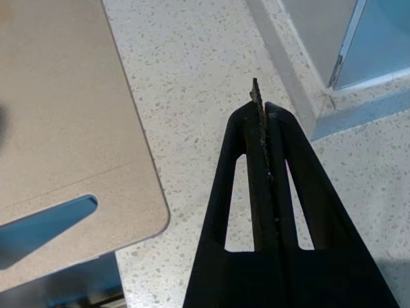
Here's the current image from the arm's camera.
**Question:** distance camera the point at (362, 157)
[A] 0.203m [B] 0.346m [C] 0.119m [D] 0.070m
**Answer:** [B]

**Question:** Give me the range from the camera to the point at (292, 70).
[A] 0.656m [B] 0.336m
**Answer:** [B]

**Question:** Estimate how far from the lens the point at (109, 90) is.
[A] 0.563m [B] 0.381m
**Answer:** [B]

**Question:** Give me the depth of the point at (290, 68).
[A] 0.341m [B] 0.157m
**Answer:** [A]

